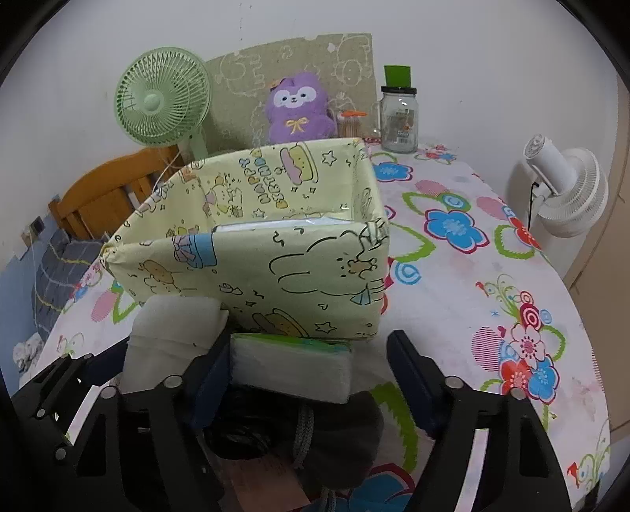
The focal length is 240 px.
The spot at (x=304, y=445) — depth? Report lengths in cm. -> 9.2 cm.
Quick one: depth of the spot at (x=252, y=462)? Report lengths in cm. -> 10.6 cm.
the spot at (x=306, y=100) vs the spot at (x=371, y=448), which is further away -> The spot at (x=306, y=100).
quick q: the spot at (x=312, y=361) farther from cam than the spot at (x=372, y=361)? Return a boolean. -> False
Please report the distance between the lens and the spot at (x=171, y=95). Report lengths in cm. -> 29.2 cm.
